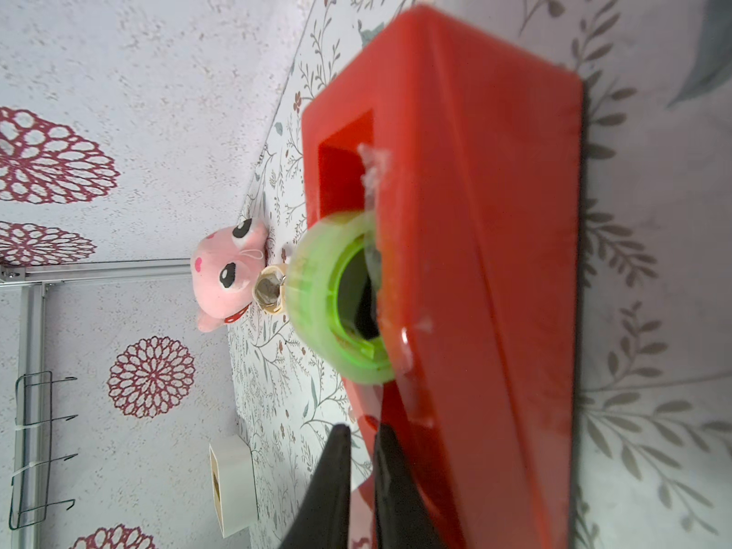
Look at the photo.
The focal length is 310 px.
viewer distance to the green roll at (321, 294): 7cm
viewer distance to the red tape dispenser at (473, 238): 7cm
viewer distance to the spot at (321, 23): 23cm
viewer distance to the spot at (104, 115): 35cm
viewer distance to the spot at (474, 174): 6cm
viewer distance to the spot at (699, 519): 8cm
